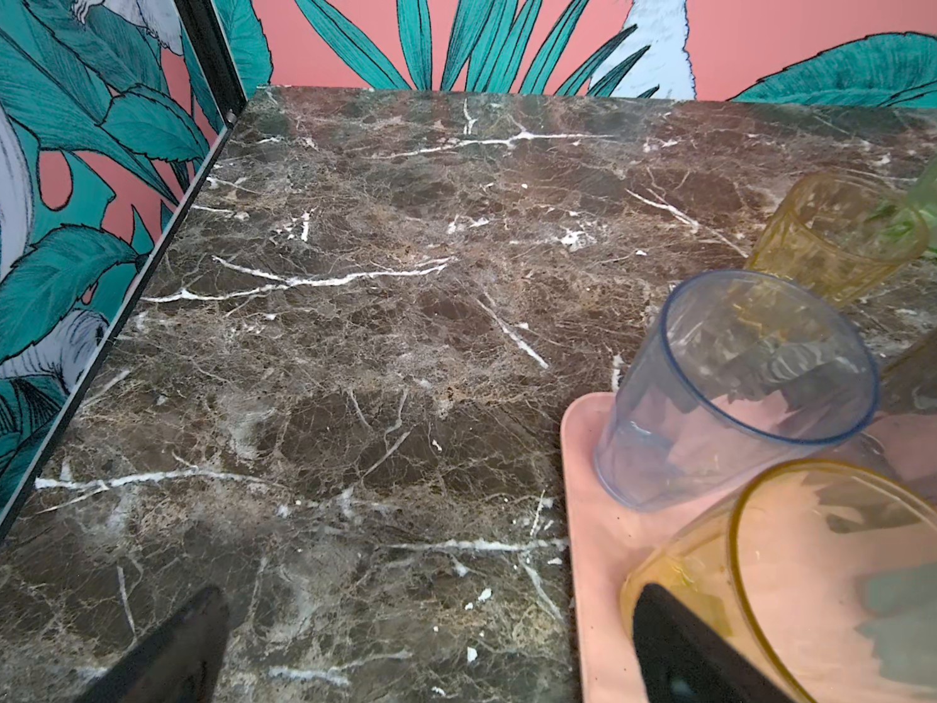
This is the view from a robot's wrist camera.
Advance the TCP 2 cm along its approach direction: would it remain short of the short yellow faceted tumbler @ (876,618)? yes
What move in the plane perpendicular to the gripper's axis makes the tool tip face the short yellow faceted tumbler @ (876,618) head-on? To line the gripper up with the short yellow faceted tumbler @ (876,618), it should move 17.6 cm right and 6.8 cm down.
